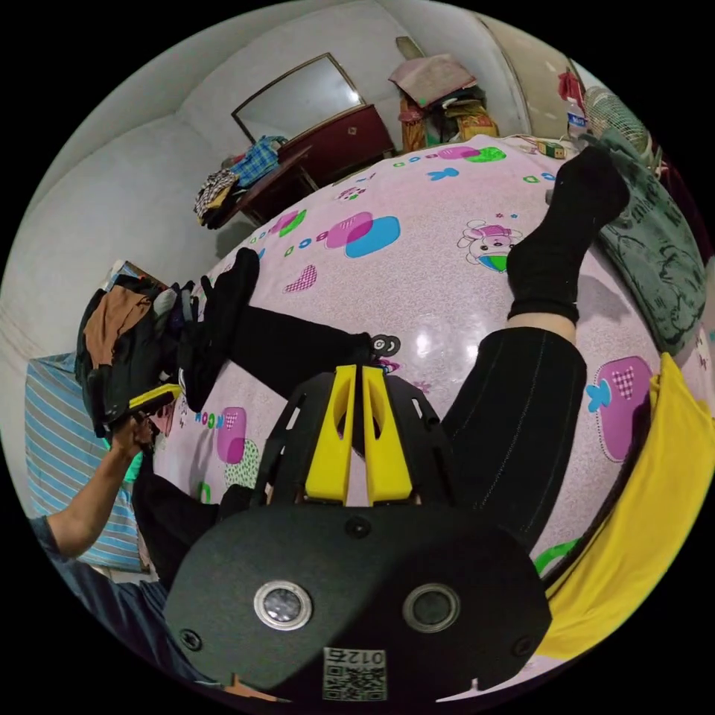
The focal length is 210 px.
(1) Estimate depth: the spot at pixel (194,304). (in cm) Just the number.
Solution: 80.2
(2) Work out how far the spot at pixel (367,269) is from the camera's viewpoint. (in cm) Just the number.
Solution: 35.2
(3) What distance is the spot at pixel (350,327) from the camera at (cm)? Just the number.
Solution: 32.1
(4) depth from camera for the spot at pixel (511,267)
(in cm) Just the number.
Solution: 20.4
